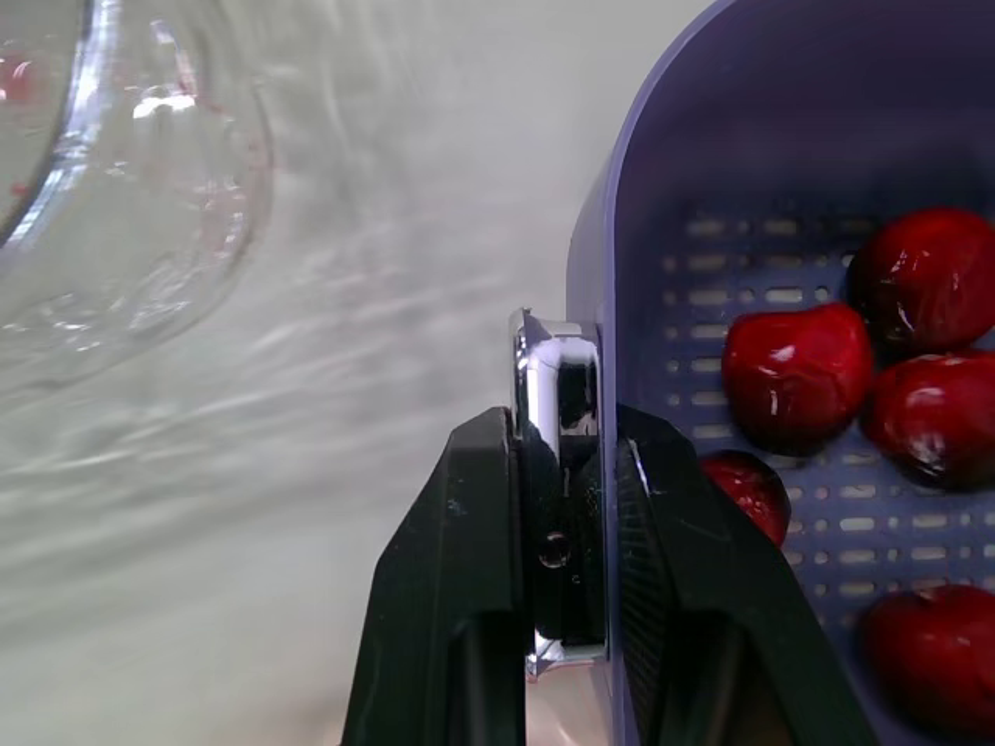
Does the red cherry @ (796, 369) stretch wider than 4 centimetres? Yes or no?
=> no
